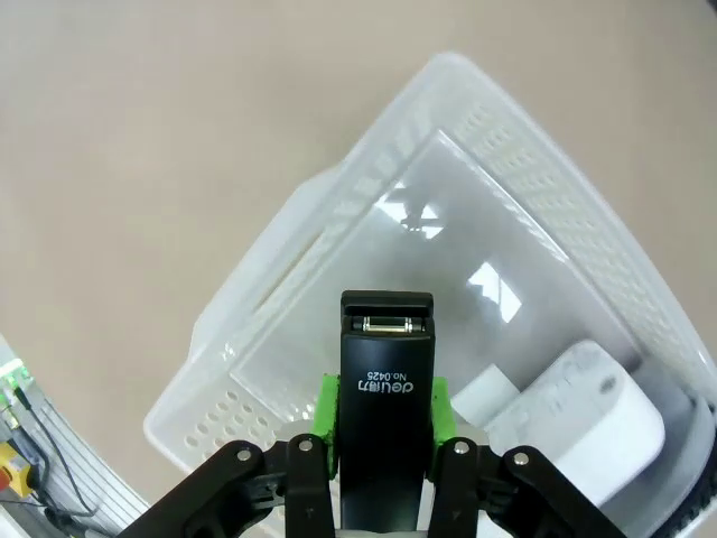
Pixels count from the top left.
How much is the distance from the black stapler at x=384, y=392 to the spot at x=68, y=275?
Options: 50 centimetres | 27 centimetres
27 centimetres
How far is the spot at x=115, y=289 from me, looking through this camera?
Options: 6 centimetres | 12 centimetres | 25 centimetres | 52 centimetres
25 centimetres
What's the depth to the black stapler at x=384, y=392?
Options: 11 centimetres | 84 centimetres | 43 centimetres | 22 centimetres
11 centimetres
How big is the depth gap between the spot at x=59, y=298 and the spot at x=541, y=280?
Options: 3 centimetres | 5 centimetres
5 centimetres
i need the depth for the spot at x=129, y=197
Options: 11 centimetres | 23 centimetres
23 centimetres
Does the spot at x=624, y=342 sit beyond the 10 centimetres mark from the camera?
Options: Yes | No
Yes
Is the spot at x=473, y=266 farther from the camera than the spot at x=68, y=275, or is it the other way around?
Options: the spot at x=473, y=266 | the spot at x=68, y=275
the spot at x=68, y=275
